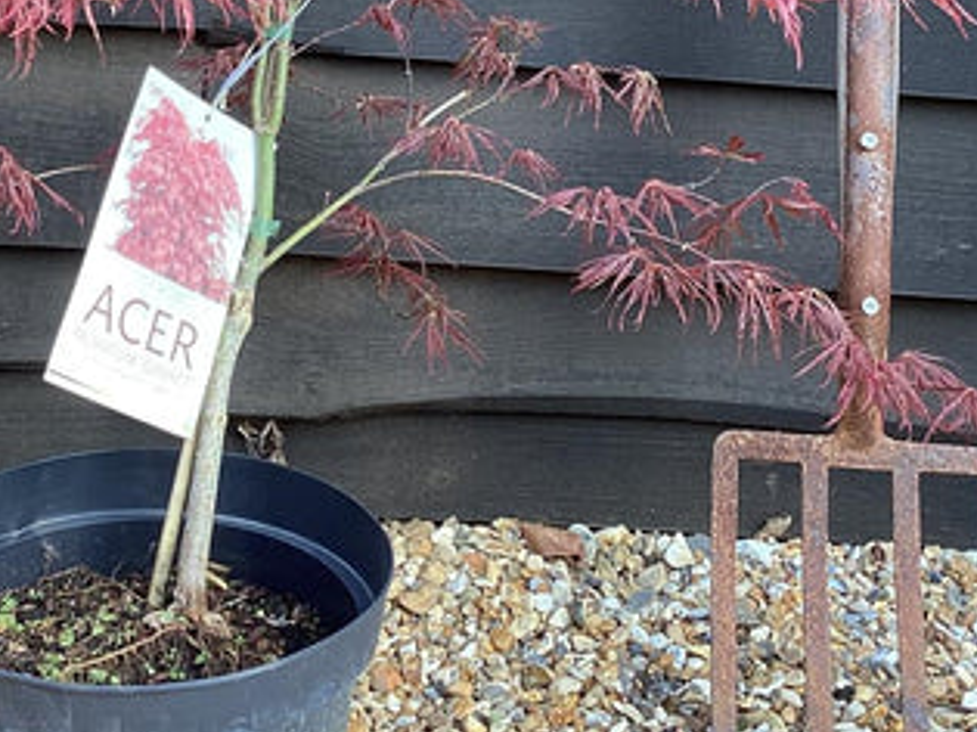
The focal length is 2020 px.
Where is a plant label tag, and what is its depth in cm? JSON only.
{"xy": [159, 262], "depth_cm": 108.2}
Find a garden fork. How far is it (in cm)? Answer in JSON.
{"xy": [873, 196], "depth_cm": 130.5}
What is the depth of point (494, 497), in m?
1.577
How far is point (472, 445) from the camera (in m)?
1.570
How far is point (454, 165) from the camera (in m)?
1.456
